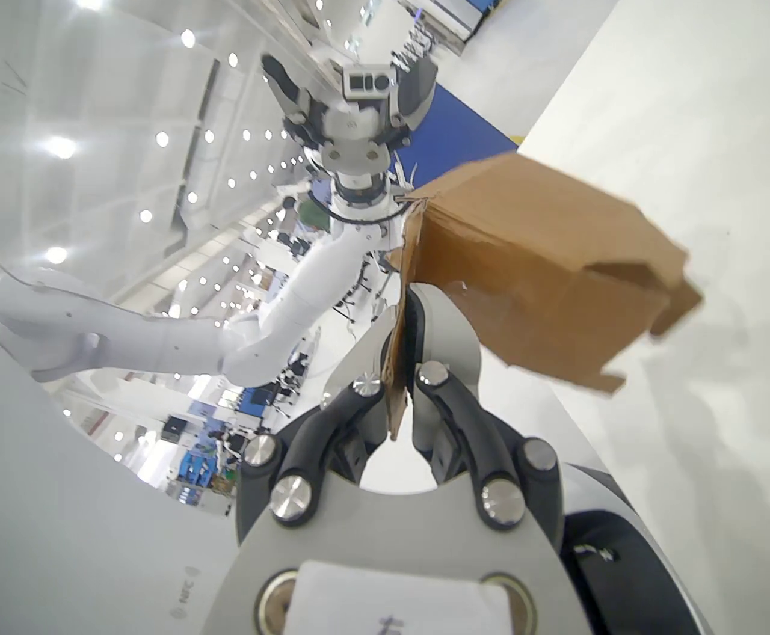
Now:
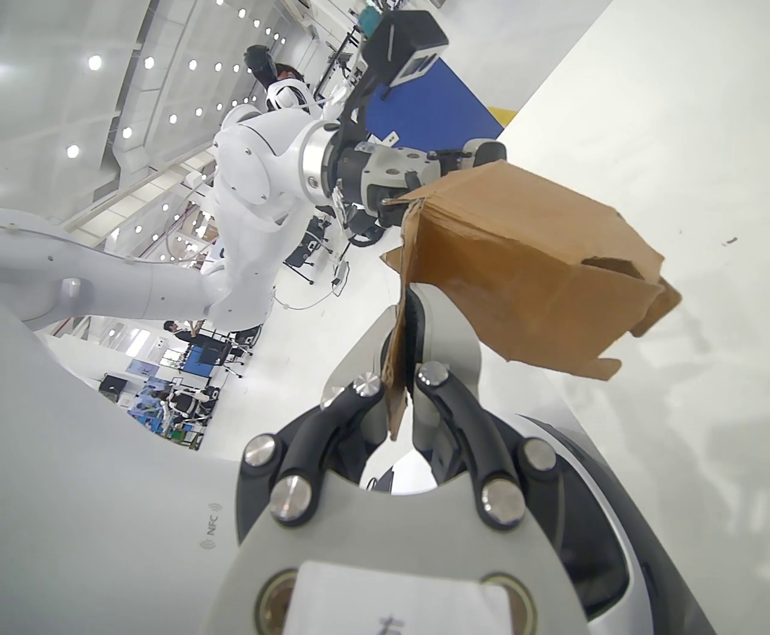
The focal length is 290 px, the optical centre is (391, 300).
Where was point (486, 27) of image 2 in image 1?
[509, 63]
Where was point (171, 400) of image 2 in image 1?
[225, 440]
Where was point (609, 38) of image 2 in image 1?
[620, 37]
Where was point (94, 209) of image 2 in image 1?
[164, 265]
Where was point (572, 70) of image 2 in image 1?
[584, 77]
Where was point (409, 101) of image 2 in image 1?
[431, 140]
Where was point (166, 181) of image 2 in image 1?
[226, 237]
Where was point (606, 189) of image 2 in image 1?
[633, 191]
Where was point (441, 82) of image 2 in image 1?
[461, 117]
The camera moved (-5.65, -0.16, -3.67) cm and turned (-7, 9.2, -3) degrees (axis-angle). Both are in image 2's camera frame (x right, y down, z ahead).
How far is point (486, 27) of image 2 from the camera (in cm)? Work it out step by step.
In image 1: (509, 63)
Lens distortion: too large to triangulate
Depth by eye ≈ 290.9 cm
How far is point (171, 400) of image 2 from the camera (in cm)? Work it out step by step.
In image 1: (225, 440)
Lens distortion: too large to triangulate
Depth by eye ≈ 452.6 cm
